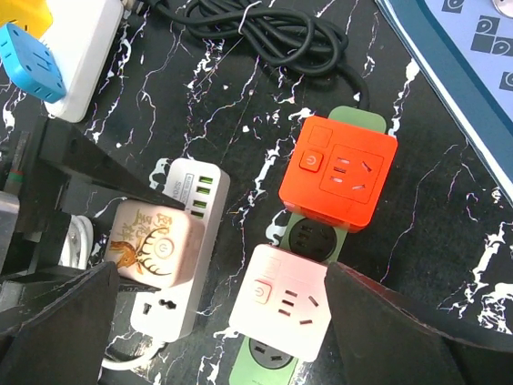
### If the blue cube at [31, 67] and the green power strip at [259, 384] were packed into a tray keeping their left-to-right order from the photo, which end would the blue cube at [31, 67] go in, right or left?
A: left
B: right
A

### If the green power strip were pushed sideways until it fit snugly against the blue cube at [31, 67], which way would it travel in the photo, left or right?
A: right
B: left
B

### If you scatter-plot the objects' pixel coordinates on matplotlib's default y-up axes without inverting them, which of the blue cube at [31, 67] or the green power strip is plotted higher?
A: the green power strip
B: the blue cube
A

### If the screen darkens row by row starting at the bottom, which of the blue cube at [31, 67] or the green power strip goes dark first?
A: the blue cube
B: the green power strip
B

